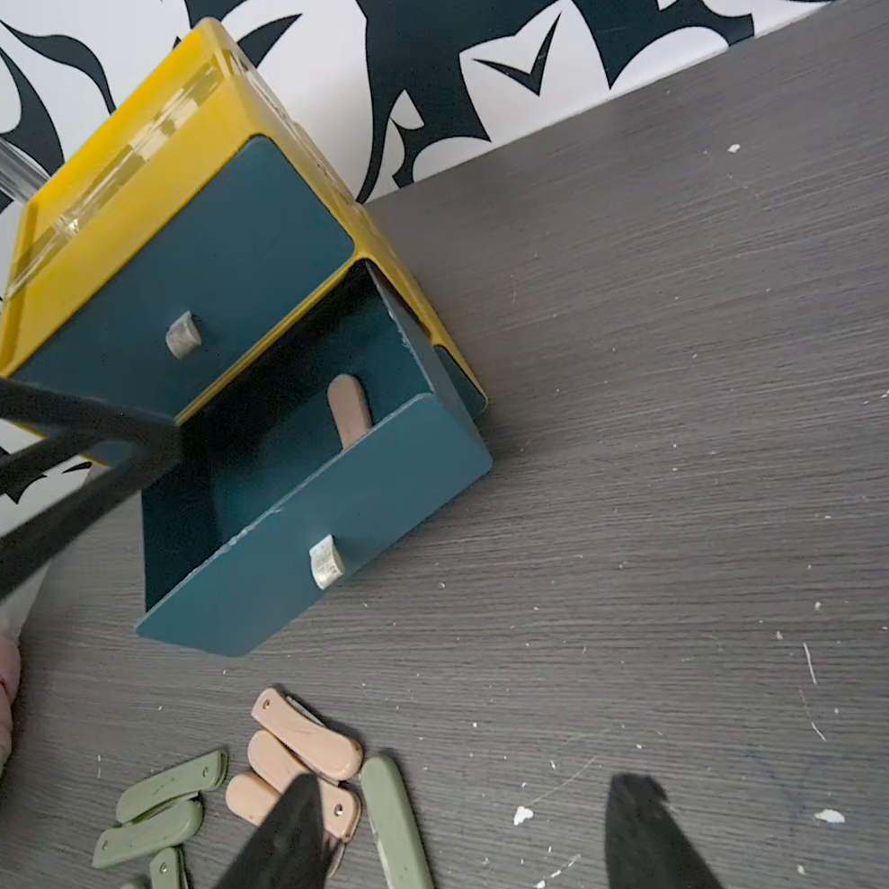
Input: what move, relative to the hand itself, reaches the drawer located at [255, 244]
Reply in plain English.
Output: The gripper-frame move from the fingertips to the drawer located at [255, 244] is 11.0 cm left, 4.4 cm up and 23.7 cm forward.
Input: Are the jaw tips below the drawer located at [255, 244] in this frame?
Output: Yes.
